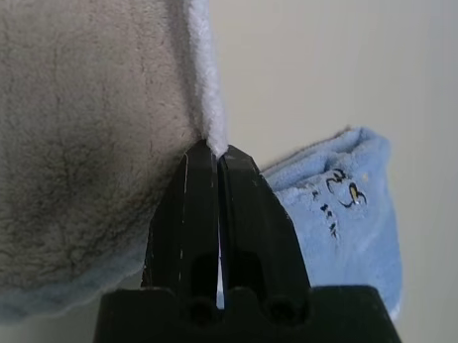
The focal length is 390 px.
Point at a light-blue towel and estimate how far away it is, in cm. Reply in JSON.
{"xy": [347, 204], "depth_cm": 18.9}
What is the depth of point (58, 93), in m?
0.125
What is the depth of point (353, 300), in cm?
6.3
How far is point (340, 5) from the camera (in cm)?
24.7
